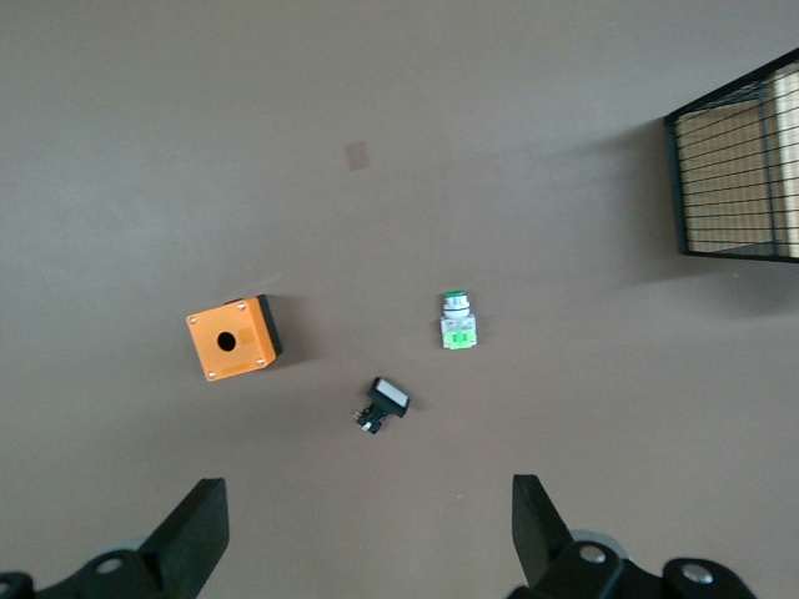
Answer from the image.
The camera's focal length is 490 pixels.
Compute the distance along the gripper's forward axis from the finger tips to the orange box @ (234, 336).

359 millimetres

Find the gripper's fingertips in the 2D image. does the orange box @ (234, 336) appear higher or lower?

Higher

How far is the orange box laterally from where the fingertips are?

Left by 174 millimetres

